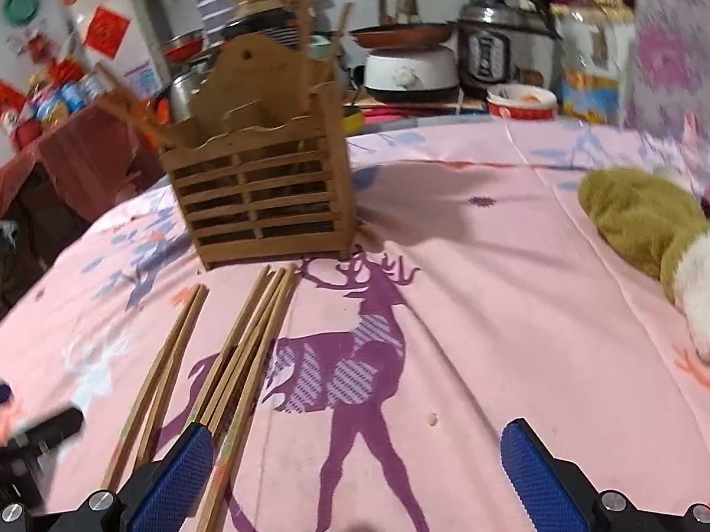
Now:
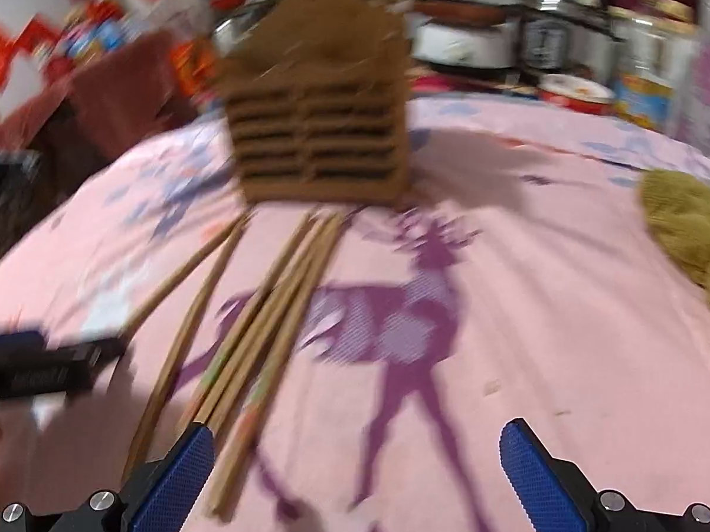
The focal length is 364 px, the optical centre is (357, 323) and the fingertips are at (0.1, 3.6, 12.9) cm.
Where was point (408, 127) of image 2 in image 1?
[354, 167]
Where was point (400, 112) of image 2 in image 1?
[339, 159]
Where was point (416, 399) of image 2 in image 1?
[366, 438]
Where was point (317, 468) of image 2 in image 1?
[282, 508]
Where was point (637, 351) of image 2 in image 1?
[587, 360]
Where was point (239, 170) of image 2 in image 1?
[195, 237]
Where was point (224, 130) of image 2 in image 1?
[177, 200]
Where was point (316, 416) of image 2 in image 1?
[278, 462]
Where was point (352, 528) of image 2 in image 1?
out of view
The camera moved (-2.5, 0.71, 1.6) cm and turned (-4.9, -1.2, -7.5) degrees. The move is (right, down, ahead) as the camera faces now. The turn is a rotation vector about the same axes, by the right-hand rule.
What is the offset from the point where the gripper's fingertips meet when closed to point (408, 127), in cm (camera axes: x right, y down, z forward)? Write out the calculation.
Match in image 1: (354, 167)
Lens distortion: too large to triangulate
Depth ≈ 23.3 cm
Right of the camera ≈ 3.6 cm
Down from the camera ≈ -14.1 cm
Offset = (right, down, depth) - fingertips = (3.6, -14.1, 23.3) - (0.1, 3.6, 12.9) = (3.5, -17.7, 10.4) cm
Would closing now pinch that exact spot? no
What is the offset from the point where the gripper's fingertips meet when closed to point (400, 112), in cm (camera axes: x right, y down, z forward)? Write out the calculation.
Match in image 1: (339, 159)
Lens distortion: too large to triangulate
Depth ≈ 21.5 cm
Right of the camera ≈ 2.9 cm
Down from the camera ≈ -14.3 cm
Offset = (right, down, depth) - fingertips = (2.9, -14.3, 21.5) - (0.1, 3.6, 12.9) = (2.8, -17.9, 8.6) cm
Would closing now pinch that exact spot? no
